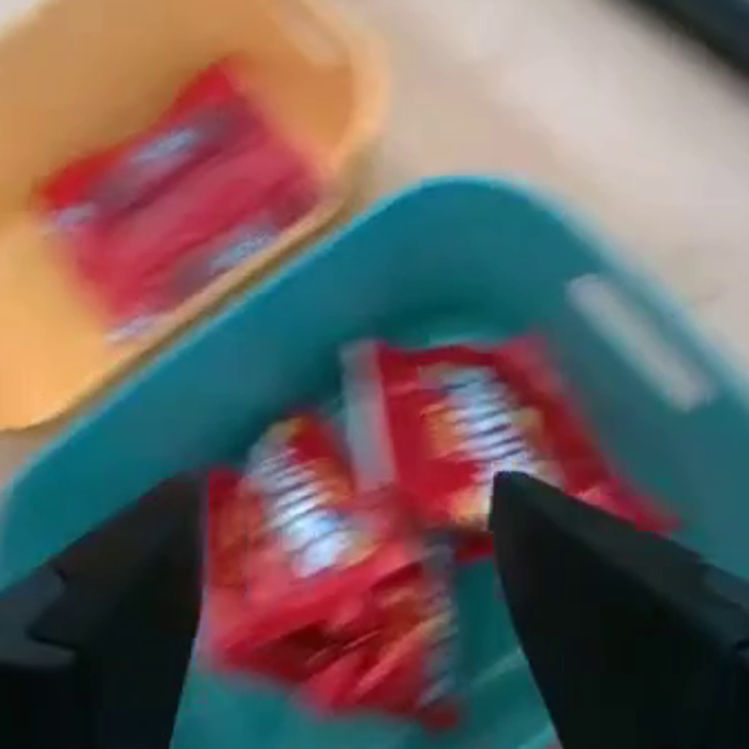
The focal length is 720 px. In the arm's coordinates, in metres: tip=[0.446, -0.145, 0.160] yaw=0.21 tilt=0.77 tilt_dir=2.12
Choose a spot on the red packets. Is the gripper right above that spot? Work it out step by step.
Red packets: pixel (336, 550)
Where the gripper would land: (437, 558)
Offset right in the picture ≈ -0.028 m
Offset up in the picture ≈ 0.002 m
Picture right, in the arm's axes = (cos(yaw), sin(yaw)) = (cos(0.21), sin(0.21)) = (0.978, 0.208)
Picture up, in the arm's axes = (-sin(yaw), cos(yaw)) = (-0.208, 0.978)
Move = offset right · picture right + offset up · picture up = -0.028 · (0.978, 0.208) + 0.002 · (-0.208, 0.978) = (-0.028, -0.004) m
Goal = tip + move = (0.446, -0.145) + (-0.028, -0.004) = (0.418, -0.149) m
Length of the move = √((-0.028)² + (-0.004)²) = 0.028 m
Lined up (within 0.02 m)? 0.028 ≥ 0.02, so no
